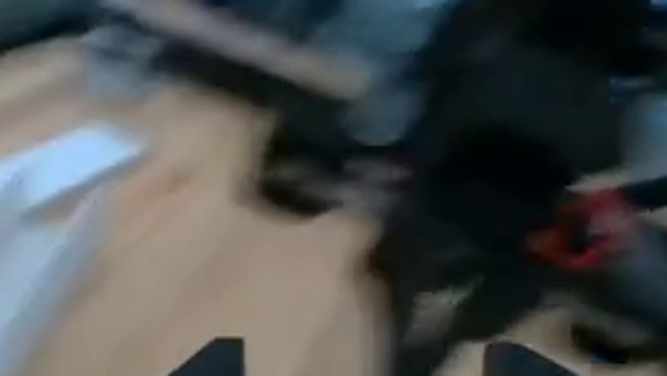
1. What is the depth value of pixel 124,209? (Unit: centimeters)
53.7 centimeters
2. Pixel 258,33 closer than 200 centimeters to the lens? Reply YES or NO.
YES
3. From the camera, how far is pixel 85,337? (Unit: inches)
16.7 inches
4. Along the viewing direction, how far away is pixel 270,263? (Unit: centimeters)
53.0 centimeters
